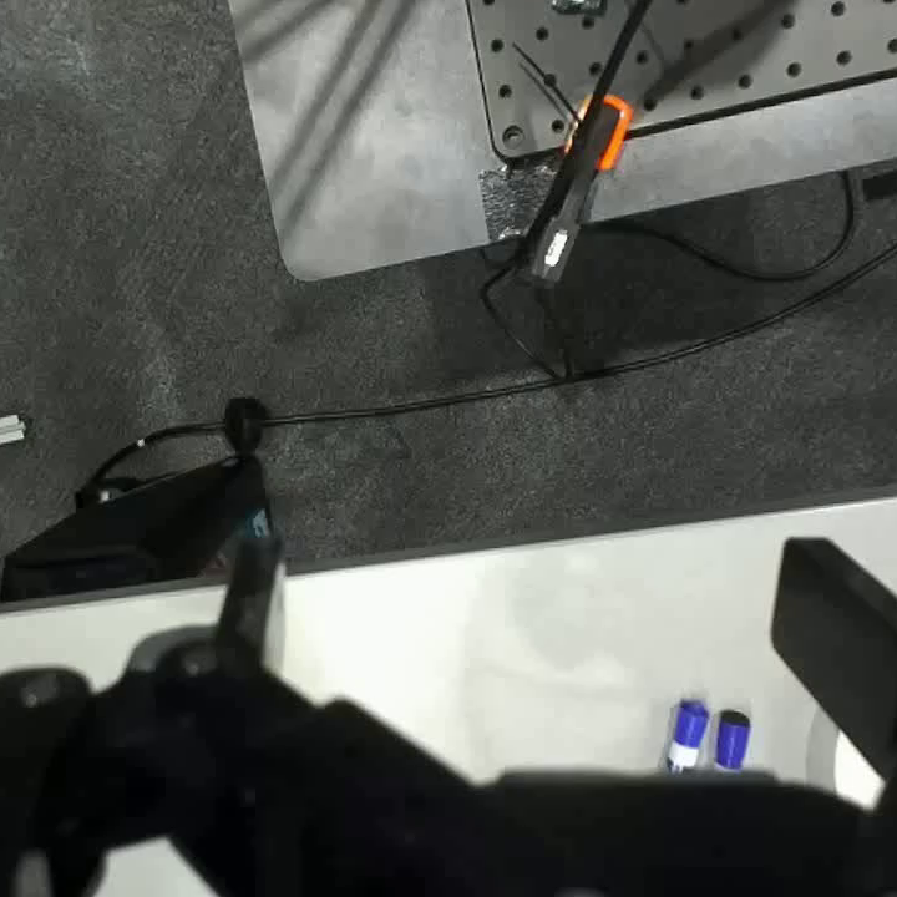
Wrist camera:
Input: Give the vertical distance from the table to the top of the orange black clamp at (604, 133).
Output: 44 millimeters.
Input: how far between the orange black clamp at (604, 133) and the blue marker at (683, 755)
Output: 391 millimeters.
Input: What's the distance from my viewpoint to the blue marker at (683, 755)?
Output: 591 millimeters.
